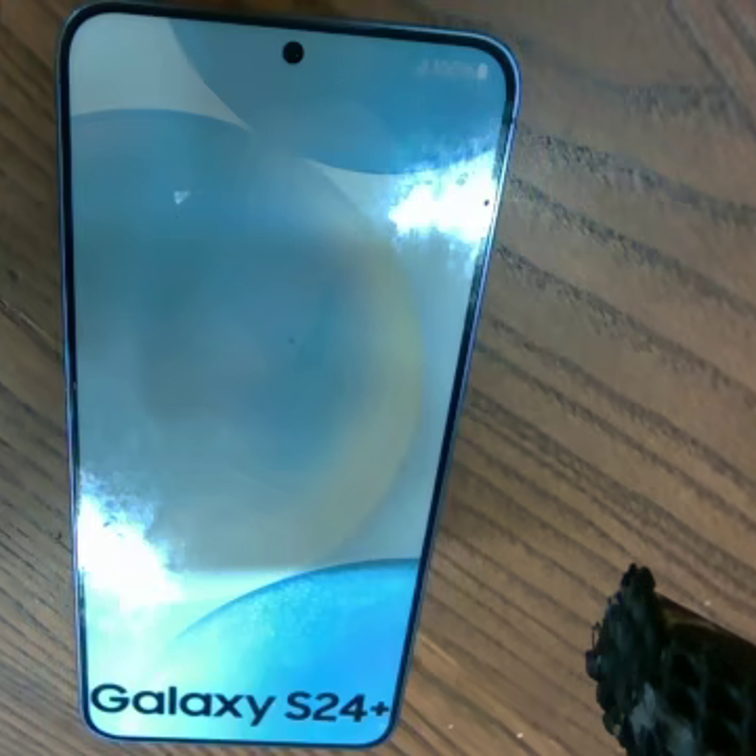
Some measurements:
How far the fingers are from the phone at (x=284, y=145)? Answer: The gap from the gripper tips to the phone at (x=284, y=145) is around 7.4 centimeters.
